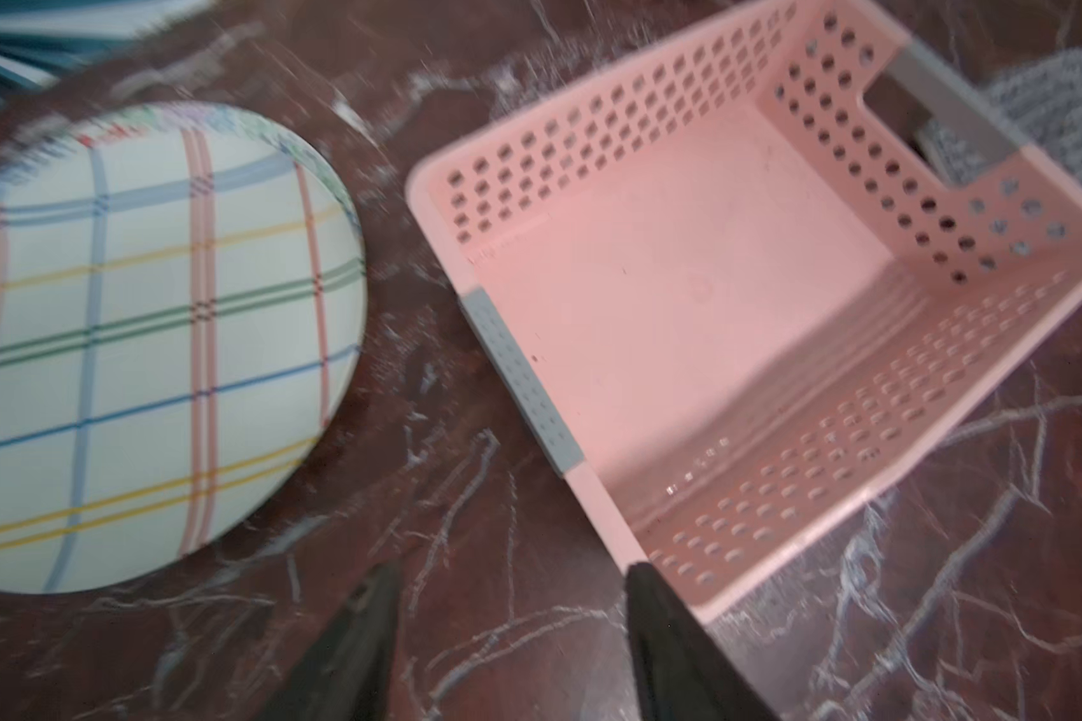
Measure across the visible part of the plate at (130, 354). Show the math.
Physical size ~ 28.2 cm
Edges: (133, 106), (133, 578)
Size in the image = 578 - 106 = 472 px
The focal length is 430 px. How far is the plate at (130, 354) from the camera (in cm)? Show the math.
Depth = focal length * physical size / size in the image = 430 * 28.2 / 472 = 25.7 cm
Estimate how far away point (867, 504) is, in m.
0.244
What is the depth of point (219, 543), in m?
0.225
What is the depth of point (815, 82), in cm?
28.9
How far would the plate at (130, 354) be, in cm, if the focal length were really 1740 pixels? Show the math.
Depth = focal length * physical size / size in the image = 1740 * 28.2 / 472 = 104.0 cm
